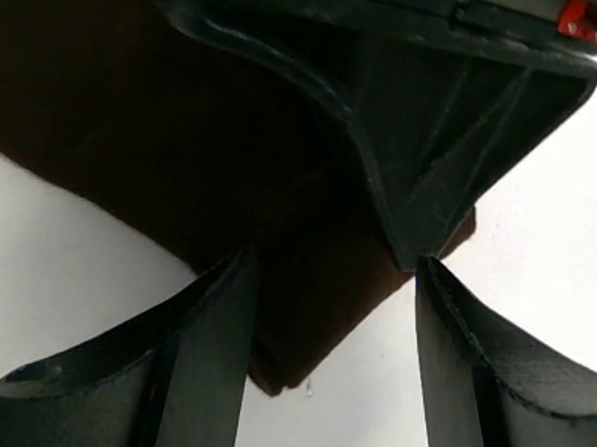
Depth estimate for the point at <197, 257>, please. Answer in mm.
177 mm, roughly.
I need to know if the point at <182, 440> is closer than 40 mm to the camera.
no
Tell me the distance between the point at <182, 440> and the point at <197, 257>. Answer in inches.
About 3 in, straight-line.
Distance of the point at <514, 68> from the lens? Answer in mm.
Roughly 127 mm from the viewpoint.
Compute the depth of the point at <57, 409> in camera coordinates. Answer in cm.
6 cm, roughly.
